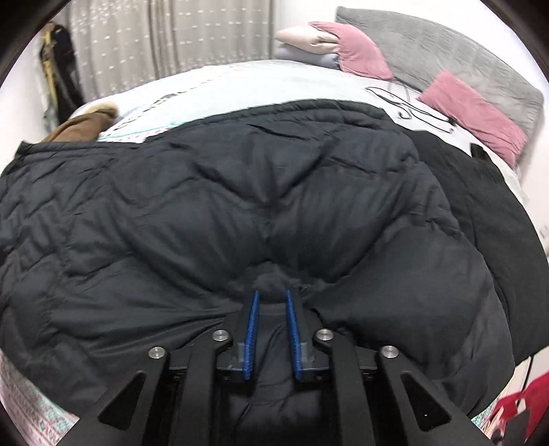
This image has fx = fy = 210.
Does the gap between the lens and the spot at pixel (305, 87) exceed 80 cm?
no
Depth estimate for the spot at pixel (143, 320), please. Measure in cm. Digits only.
10.0
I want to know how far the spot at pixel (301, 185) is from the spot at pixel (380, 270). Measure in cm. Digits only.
7.7
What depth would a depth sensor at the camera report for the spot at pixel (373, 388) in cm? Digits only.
5.7
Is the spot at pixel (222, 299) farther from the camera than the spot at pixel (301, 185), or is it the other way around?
spot at pixel (301, 185)
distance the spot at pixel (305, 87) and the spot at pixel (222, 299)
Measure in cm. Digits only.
67.1
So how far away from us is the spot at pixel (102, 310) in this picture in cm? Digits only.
9.6
